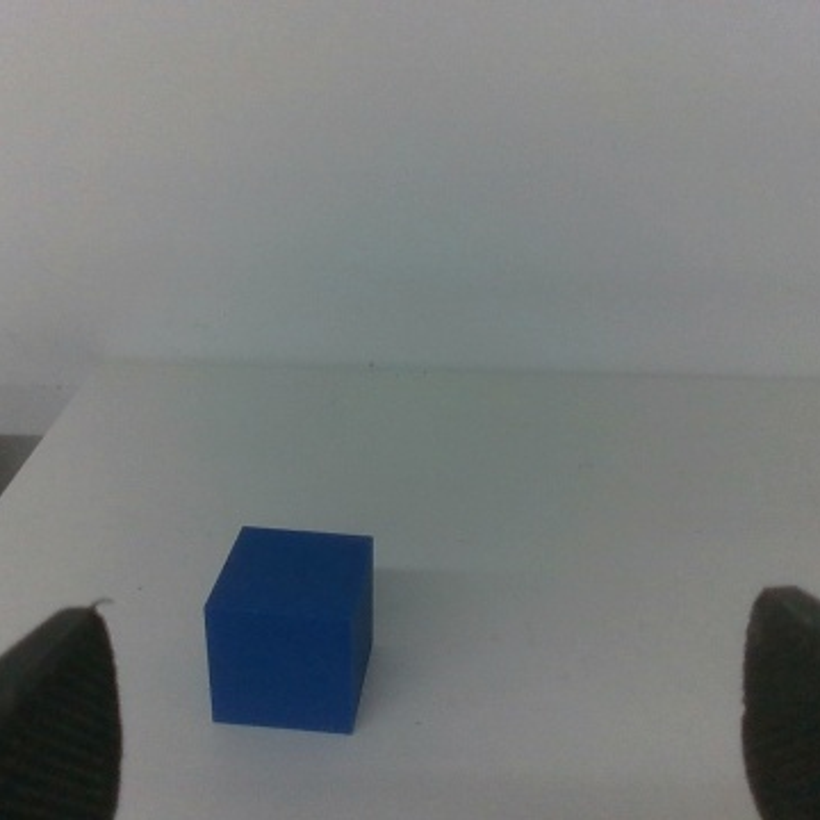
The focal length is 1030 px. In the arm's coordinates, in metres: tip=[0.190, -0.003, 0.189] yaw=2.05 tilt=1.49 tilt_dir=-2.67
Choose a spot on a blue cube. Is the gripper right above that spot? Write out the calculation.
Blue cube: pixel (288, 632)
Where the gripper would land: below the image
Offset right in the image ≈ -0.034 m
Offset up in the image ≈ 0.182 m
Image right, in the arm's axes = (cos(yaw), sin(yaw)) = (cos(2.05), sin(2.05)) = (-0.461, 0.887)
Image up, in the arm's axes = (-sin(yaw), cos(yaw)) = (-0.887, -0.461)
Move = offset right * image right + offset up * image up = -0.034 * (-0.461, 0.887) + 0.182 * (-0.887, -0.461) = (-0.146, -0.114) m
Goal = tip + move = (0.190, -0.003) + (-0.146, -0.114) = (0.044, -0.117) m
Length of the move = sqrt((-0.146)^2 + (-0.114)^2) = 0.185 m
Lined up (within 0.02 m)? 0.185 >= 0.02, so no
